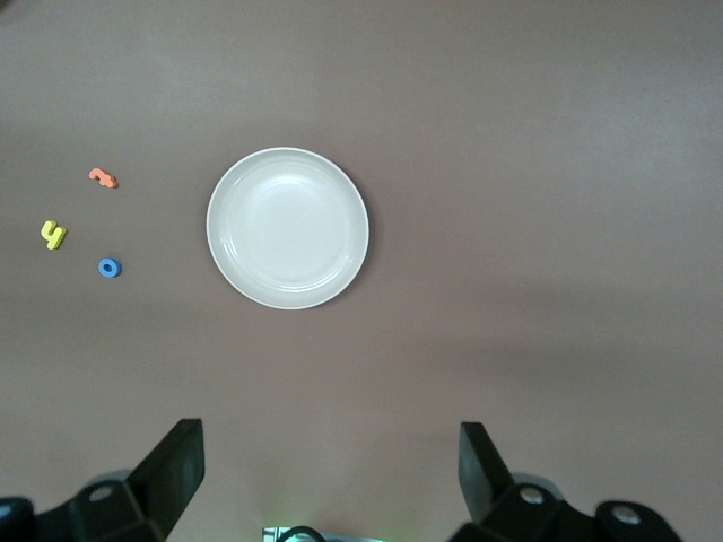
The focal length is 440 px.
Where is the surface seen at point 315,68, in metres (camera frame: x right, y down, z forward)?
(-0.057, -0.240, 0.510)

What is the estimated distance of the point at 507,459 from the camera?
2.029ft

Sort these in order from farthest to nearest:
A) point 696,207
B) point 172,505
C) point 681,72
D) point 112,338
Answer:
point 112,338
point 696,207
point 681,72
point 172,505

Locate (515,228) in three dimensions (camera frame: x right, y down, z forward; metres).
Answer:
(0.188, -0.055, 0.543)

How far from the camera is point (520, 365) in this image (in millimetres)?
585

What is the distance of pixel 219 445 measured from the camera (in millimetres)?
637

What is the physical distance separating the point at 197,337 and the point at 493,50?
20.45 inches

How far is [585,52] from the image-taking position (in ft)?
1.618

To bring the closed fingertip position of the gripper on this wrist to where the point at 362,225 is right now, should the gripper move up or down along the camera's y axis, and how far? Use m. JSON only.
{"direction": "up", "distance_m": 0.117}

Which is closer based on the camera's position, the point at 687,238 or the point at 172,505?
the point at 172,505

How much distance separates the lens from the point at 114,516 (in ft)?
0.322

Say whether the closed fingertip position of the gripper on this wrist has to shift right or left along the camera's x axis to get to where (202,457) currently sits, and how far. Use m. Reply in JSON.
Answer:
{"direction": "left", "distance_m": 0.046}

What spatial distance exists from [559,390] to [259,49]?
57.9 centimetres

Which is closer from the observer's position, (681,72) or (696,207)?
(681,72)

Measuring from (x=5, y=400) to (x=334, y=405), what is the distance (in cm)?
48.5

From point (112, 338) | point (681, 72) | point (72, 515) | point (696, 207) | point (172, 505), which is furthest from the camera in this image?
point (112, 338)

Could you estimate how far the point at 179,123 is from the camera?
531 mm

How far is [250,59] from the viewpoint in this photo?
51.0 centimetres

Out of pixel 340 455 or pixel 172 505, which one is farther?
pixel 340 455

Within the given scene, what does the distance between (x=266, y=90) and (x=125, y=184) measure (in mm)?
216

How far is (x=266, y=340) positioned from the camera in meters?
0.594

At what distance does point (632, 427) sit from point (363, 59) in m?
0.601

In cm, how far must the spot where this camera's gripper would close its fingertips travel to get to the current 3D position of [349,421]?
47.7

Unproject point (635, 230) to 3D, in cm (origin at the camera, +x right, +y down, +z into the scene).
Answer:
(33.6, -5.2, 53.7)

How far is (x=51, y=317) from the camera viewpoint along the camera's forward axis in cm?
60.0

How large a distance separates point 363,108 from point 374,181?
3.37 inches

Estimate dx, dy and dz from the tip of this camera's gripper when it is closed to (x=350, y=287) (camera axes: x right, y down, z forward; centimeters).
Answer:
(-0.7, -4.1, 40.6)
